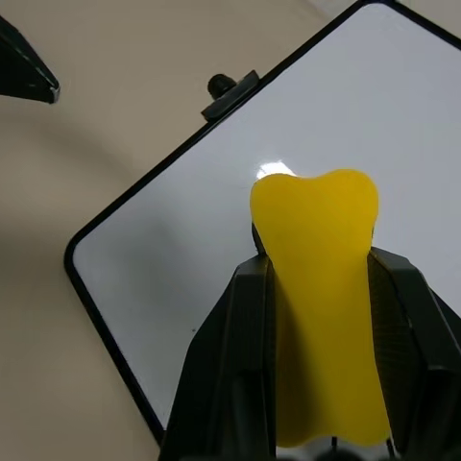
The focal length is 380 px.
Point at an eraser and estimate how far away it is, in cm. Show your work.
Position in the image: (315, 250)
Endpoints: (313, 178), (326, 435)
Size in pixels = sqrt((326 - 313)**2 + (435 - 178)**2) = 257 px
Real size ~ 6.4 cm
Distance from the camera = focal length * real size / size in pixels = 380 * 6.4 / 257 = 9.5 cm
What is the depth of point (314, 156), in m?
0.166
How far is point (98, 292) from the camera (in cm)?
16.4
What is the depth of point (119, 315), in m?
0.159
